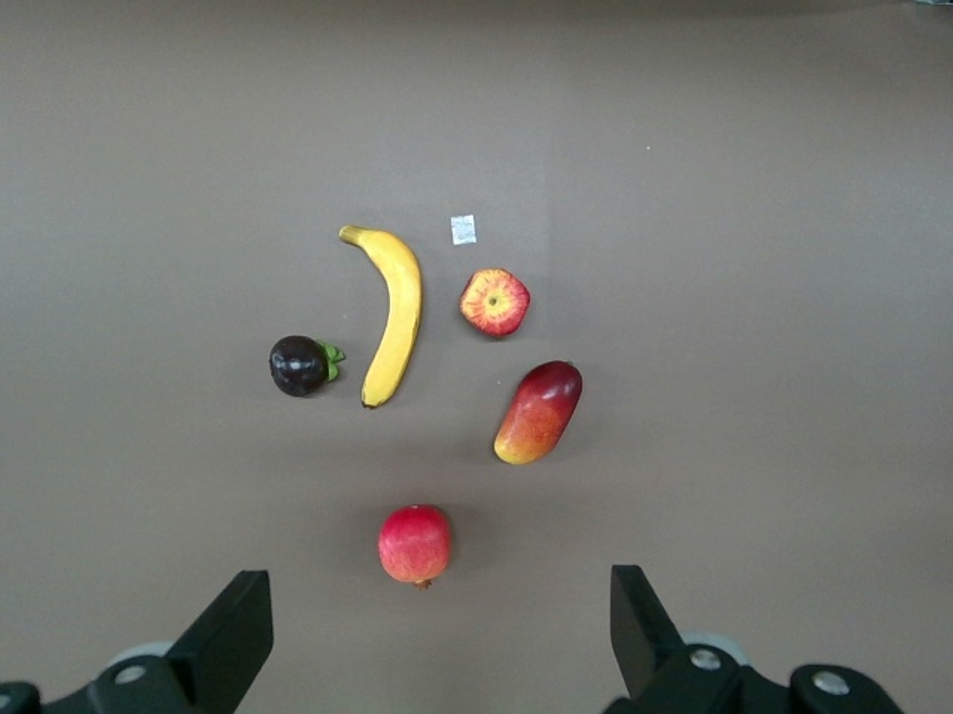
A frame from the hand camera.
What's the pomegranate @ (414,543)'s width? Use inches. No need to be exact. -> About 3 inches, judging by the image.
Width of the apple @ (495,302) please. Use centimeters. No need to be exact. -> roughly 7 centimeters
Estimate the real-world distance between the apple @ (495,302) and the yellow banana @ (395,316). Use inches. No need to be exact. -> About 4 inches apart.
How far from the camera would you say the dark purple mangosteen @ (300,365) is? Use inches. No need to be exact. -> I'd say 23 inches.
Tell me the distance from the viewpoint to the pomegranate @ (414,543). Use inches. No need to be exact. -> Its depth is about 23 inches.
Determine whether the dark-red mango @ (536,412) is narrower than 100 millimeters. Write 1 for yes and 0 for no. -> 1
